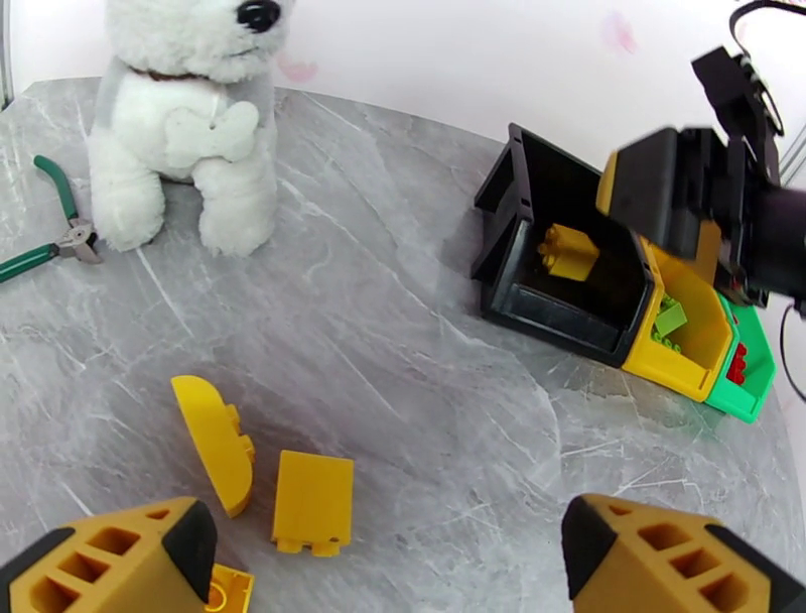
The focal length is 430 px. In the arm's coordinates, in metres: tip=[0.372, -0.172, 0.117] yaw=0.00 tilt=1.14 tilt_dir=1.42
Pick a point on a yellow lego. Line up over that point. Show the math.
Yellow lego: at (314, 484)
Where the gripper would land: (332, 547)
Gap right in the image ≈ -0.009 m
Gap up in the image ≈ 0.027 m
Image right, in the arm's axes = (cos(yaw), sin(yaw)) = (cos(0.00), sin(0.00)) = (1.000, 0.000)
Image up, in the arm's axes = (-sin(yaw), cos(yaw)) = (0.000, 1.000)
Move = gap right · image right + gap up · image up = -0.009 · (1.000, 0.000) + 0.027 · (0.000, 1.000) = (-0.009, 0.027) m
New position = tip + move = (0.372, -0.172) + (-0.009, 0.027) = (0.363, -0.145) m
Distance to move = √((-0.009)² + 0.027²) = 0.028 m
Already lined up (within 0.02 m)? 0.028 ≥ 0.02, so no
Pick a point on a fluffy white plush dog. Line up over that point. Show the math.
Fluffy white plush dog: at (185, 97)
Where the gripper would land: (332, 547)
Gap right in the image ≈ -0.110 m
Gap up in the image ≈ 0.178 m
Image right, in the arm's axes = (cos(yaw), sin(yaw)) = (cos(0.00), sin(0.00)) = (1.000, 0.000)
Image up, in the arm's axes = (-sin(yaw), cos(yaw)) = (0.000, 1.000)
Move = gap right · image right + gap up · image up = -0.110 · (1.000, 0.000) + 0.178 · (0.000, 1.000) = (-0.110, 0.178) m
New position = tip + move = (0.372, -0.172) + (-0.110, 0.178) = (0.262, 0.006) m
Distance to move = √((-0.110)² + 0.178²) = 0.209 m
Already lined up (within 0.02 m)? 0.209 ≥ 0.02, so no
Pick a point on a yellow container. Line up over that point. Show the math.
Yellow container: at (689, 371)
Where the gripper would land: (332, 547)
Gap right in the image ≈ 0.285 m
Gap up in the image ≈ 0.117 m
Image right, in the arm's axes = (cos(yaw), sin(yaw)) = (cos(0.00), sin(0.00)) = (1.000, 0.000)
Image up, in the arm's axes = (-sin(yaw), cos(yaw)) = (0.000, 1.000)
Move = gap right · image right + gap up · image up = 0.285 · (1.000, 0.000) + 0.117 · (0.000, 1.000) = (0.285, 0.117) m
New position = tip + move = (0.372, -0.172) + (0.285, 0.117) = (0.657, -0.055) m
Distance to move = √(0.285² + 0.117²) = 0.308 m
Already lined up (within 0.02 m)? 0.308 ≥ 0.02, so no
